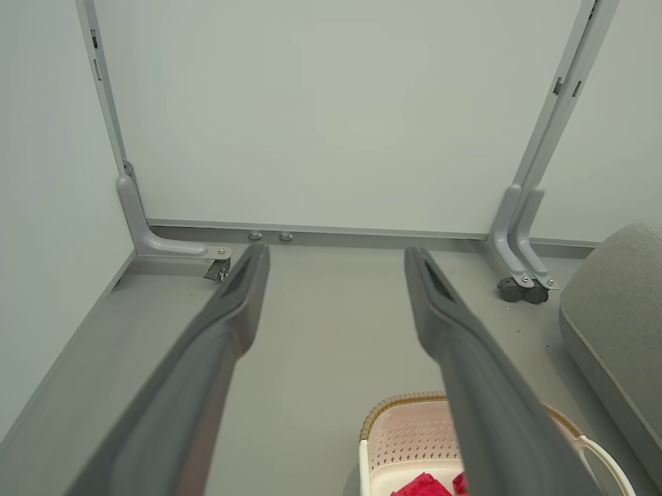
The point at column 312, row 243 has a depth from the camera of 98cm.
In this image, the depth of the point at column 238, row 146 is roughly 76cm.
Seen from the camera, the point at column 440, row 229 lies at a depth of 94cm.
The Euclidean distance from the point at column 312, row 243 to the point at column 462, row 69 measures 57cm.
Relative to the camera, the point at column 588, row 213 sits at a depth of 94cm.
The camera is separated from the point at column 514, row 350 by 73cm.
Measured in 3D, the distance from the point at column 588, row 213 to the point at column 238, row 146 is 96cm.
